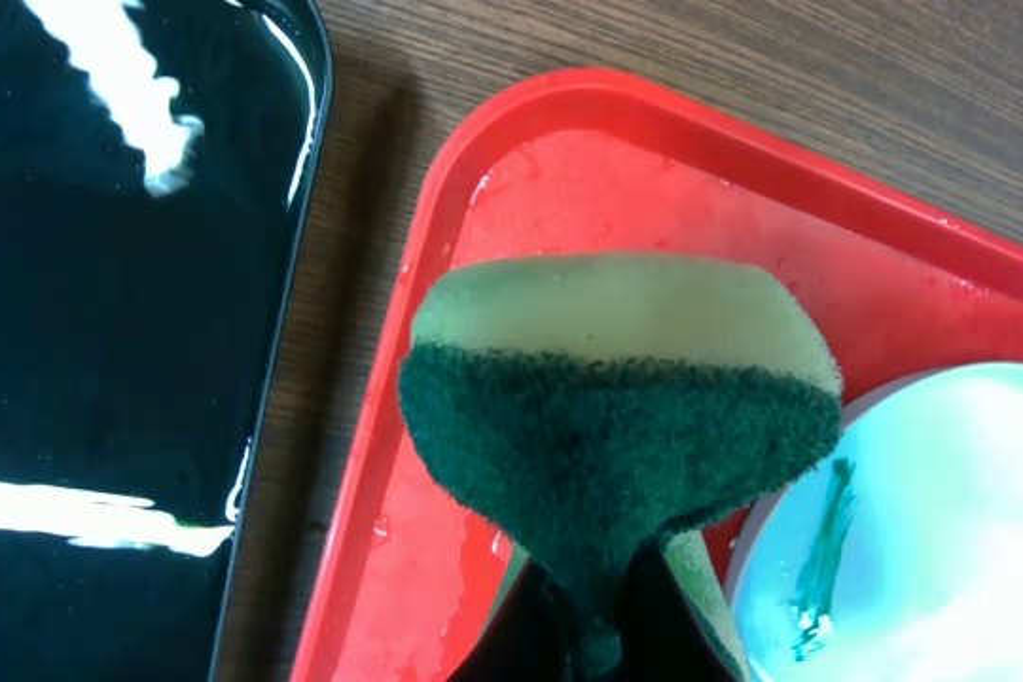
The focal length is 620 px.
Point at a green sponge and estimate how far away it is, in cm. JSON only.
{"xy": [622, 385], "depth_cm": 6.8}
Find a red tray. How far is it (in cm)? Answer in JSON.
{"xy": [592, 163], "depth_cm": 18.1}
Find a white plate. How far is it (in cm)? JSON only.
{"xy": [980, 444], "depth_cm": 24.8}
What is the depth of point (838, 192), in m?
0.201
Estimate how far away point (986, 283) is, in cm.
23.1
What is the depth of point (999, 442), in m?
0.250
